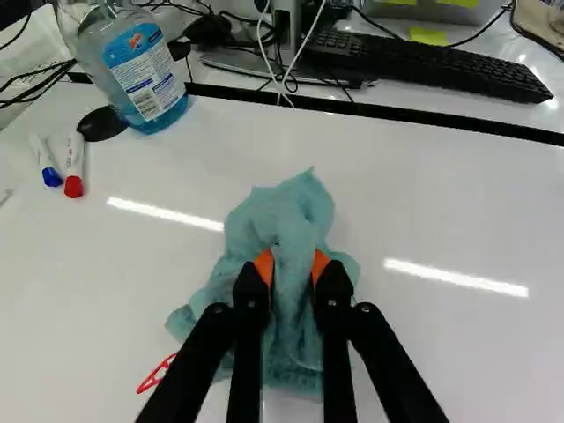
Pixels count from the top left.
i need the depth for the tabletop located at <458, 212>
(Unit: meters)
about 0.252 meters
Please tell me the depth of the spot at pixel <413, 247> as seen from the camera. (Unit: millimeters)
about 232 millimeters
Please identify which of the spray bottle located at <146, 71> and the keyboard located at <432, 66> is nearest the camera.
the spray bottle
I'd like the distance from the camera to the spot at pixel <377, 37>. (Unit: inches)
about 15.7 inches
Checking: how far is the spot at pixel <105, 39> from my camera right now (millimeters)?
about 228 millimeters
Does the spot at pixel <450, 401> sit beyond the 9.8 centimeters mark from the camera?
yes
